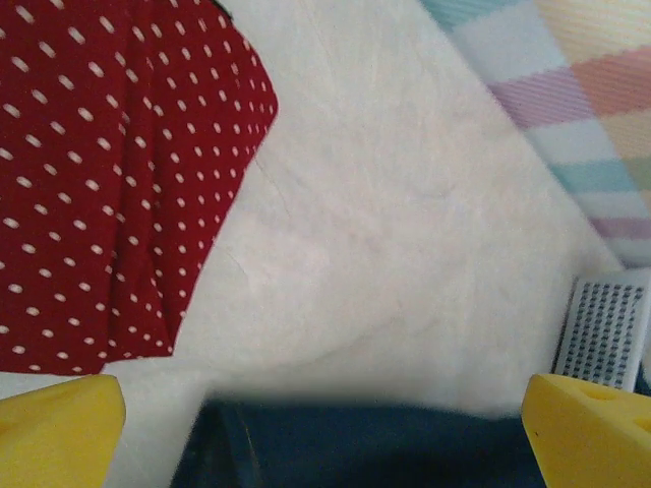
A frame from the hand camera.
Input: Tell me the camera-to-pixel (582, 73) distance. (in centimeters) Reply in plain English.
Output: About 37.6 centimeters.
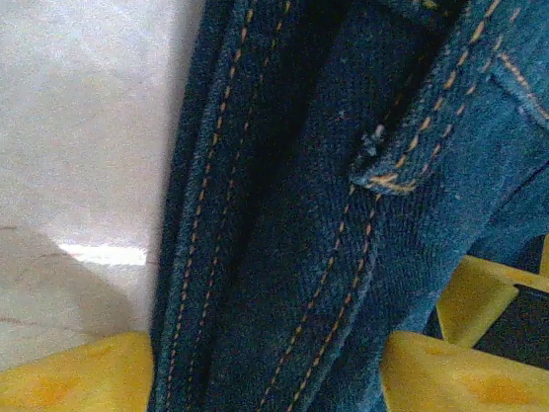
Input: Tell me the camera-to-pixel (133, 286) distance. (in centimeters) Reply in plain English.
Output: About 8.9 centimeters.
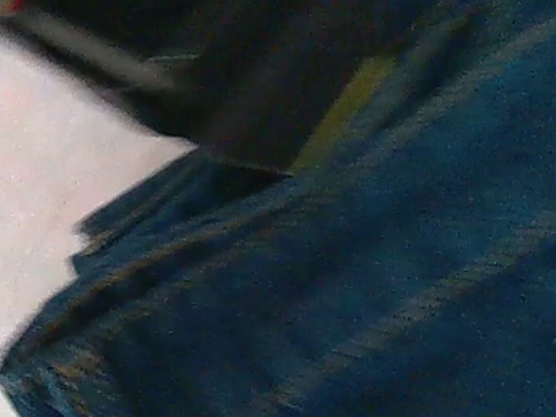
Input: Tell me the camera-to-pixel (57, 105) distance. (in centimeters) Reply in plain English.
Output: About 23.8 centimeters.
